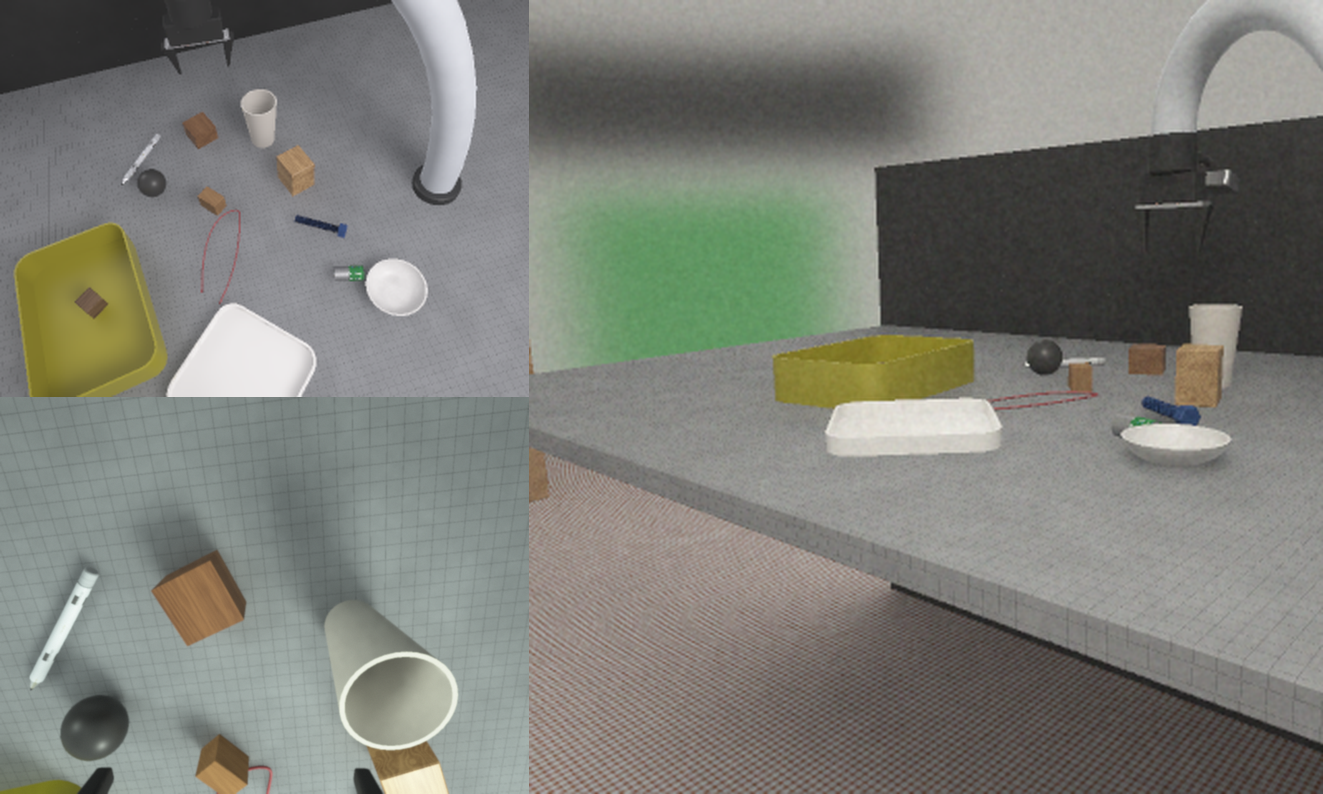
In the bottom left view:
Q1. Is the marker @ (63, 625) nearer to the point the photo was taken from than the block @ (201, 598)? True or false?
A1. False

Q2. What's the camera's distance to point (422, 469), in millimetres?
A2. 258

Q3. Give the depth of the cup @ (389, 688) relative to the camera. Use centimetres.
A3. 25.1

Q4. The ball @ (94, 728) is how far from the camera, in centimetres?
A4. 28.1

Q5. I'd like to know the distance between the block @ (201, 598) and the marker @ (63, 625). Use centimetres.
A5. 13.6

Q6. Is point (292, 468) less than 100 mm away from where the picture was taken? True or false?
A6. False

